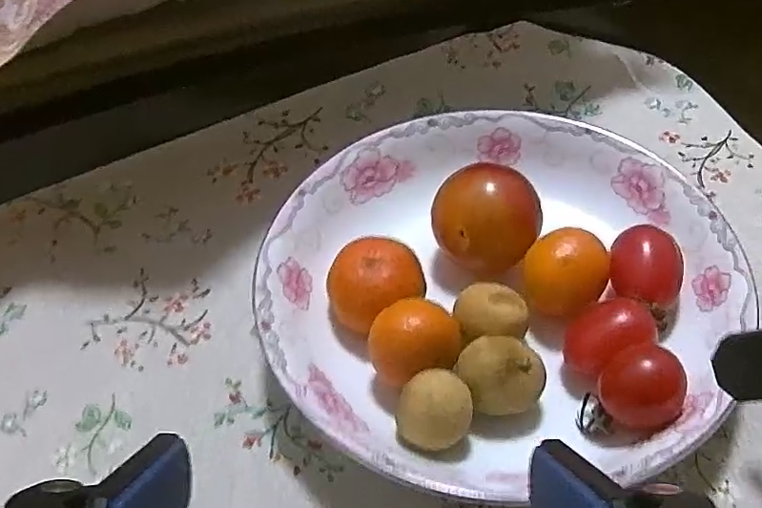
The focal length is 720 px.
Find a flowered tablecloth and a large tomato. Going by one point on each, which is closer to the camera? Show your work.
Flowered tablecloth: pixel (138, 311), depth ≈ 28.7 cm
Large tomato: pixel (486, 218), depth ≈ 25.4 cm
Depths: 25.4 < 28.7
Closer: large tomato
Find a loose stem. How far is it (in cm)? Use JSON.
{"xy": [596, 418], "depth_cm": 22.3}
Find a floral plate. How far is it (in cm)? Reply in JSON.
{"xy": [305, 254], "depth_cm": 27.0}
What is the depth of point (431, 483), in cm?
19.2
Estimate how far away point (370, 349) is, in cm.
23.3
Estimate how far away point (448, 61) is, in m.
0.334
